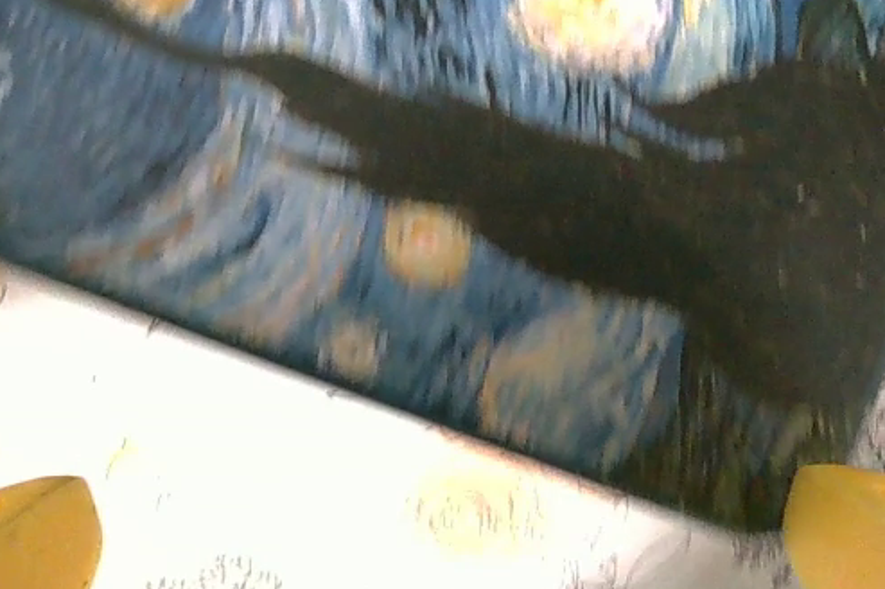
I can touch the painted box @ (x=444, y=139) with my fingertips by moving 0.00m to the left, 0.05m up and 0.02m forward.
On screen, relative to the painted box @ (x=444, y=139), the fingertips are lower.
